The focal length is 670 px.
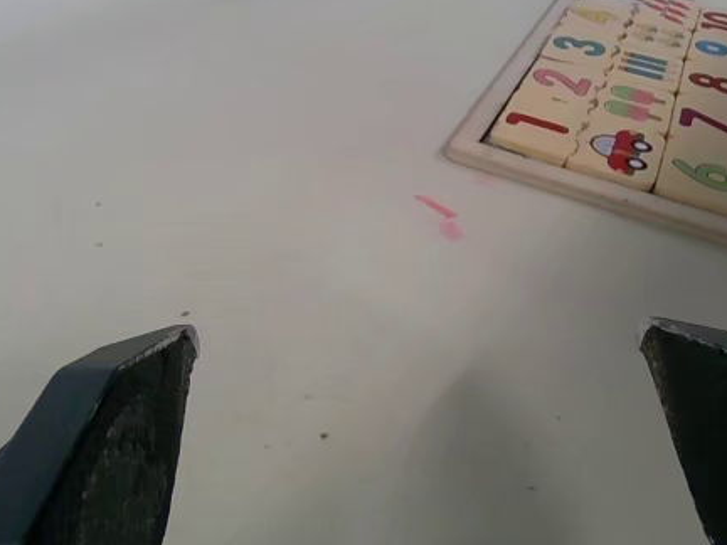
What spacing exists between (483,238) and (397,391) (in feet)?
0.200

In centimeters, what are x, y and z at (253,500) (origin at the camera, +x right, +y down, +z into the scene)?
(-2.0, 4.2, 12.3)

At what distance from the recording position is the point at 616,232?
0.194 meters

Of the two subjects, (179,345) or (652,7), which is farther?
(652,7)

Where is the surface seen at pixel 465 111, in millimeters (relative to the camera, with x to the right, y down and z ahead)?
(37, -58, 238)

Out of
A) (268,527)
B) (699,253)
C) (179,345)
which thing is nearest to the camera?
(179,345)

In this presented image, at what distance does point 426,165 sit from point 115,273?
0.100m

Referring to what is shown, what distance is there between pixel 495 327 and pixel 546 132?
0.308 ft

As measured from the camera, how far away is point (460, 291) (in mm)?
170

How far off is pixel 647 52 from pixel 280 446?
245mm

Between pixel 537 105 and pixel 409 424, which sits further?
pixel 537 105

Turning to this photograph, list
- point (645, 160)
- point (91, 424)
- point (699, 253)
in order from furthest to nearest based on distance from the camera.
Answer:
point (645, 160) > point (699, 253) > point (91, 424)

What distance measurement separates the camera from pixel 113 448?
0.070 metres

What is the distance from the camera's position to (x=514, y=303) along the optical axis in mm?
169

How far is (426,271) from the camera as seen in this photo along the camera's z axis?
17.5cm

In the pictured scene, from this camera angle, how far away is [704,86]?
0.263 meters

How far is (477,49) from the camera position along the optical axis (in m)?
0.280

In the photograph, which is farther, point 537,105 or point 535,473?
point 537,105

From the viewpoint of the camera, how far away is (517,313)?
166mm

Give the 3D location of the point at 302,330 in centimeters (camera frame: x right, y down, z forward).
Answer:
(-1.4, 1.3, 15.6)

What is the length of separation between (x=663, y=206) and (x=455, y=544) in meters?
0.132

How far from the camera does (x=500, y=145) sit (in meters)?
0.222

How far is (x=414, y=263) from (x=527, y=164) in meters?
0.065
